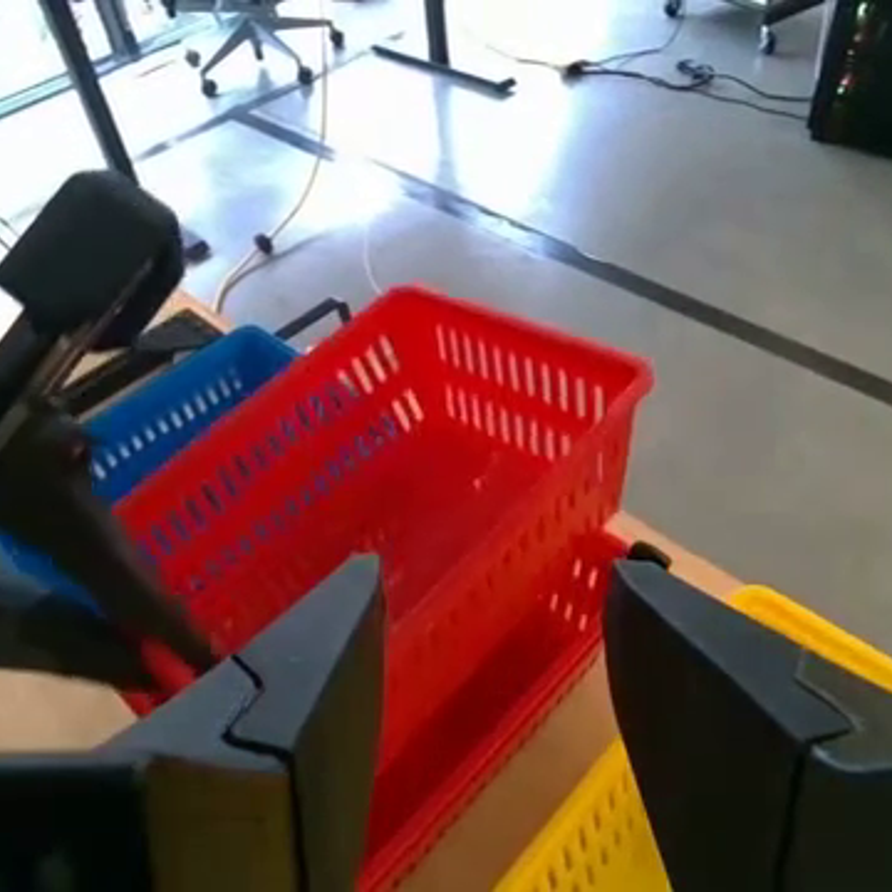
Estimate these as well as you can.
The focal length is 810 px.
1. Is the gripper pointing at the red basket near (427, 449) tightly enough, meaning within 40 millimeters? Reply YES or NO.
NO
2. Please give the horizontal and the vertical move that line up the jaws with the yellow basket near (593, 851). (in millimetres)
right 49 millimeters and down 178 millimeters
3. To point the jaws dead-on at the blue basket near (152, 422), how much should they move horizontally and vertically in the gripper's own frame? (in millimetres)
left 149 millimeters and down 75 millimeters
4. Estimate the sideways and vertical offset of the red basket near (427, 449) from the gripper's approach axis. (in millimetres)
left 9 millimeters and down 84 millimeters
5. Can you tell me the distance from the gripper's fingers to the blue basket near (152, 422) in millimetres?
approximately 336 millimeters
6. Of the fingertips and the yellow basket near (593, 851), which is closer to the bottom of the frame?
the yellow basket near (593, 851)
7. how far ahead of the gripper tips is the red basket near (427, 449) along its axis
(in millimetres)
approximately 275 millimeters
